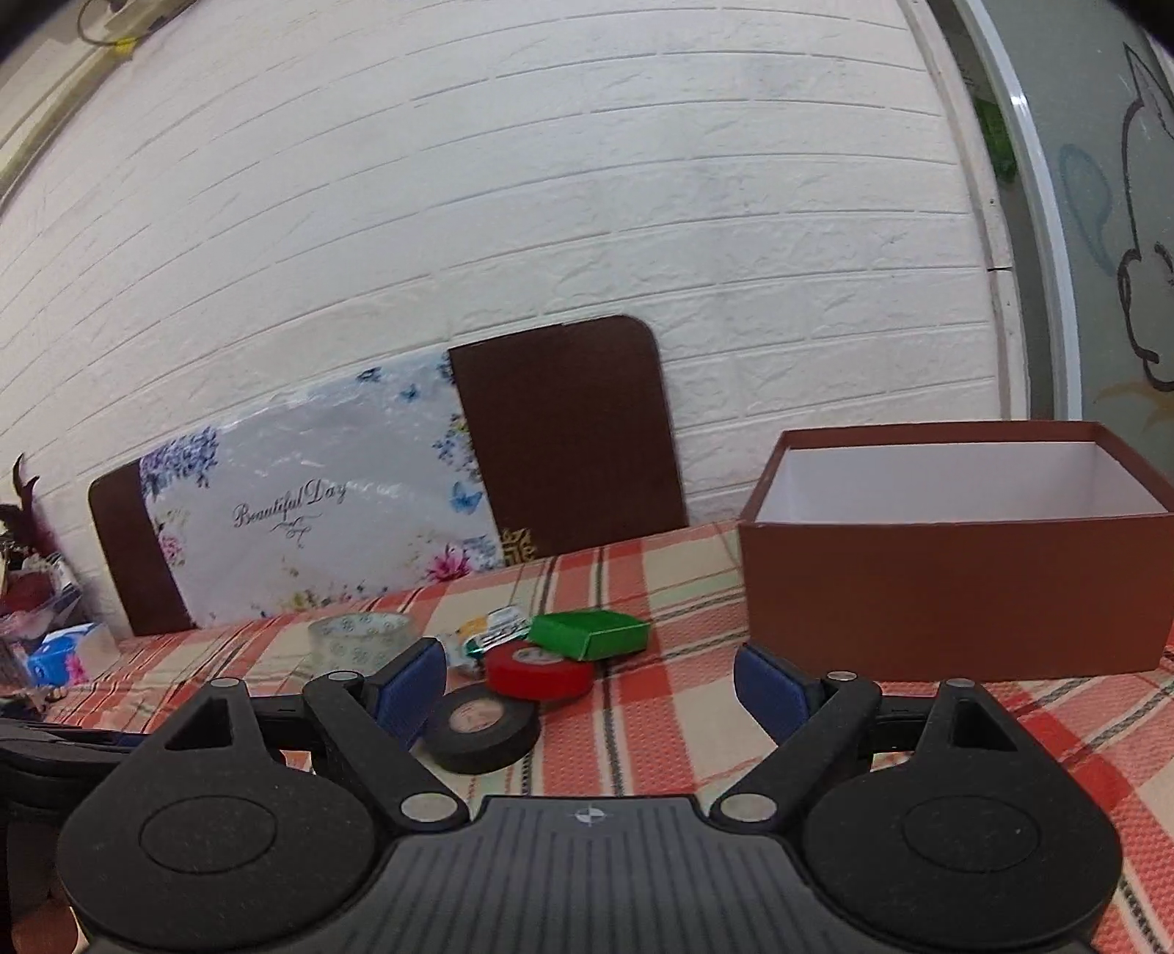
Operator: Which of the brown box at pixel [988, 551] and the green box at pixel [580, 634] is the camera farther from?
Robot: the green box
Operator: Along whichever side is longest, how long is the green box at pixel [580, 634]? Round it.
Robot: about 8 cm
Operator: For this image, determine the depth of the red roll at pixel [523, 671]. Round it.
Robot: about 30 cm
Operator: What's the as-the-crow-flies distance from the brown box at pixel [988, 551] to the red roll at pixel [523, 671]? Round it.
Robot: about 25 cm
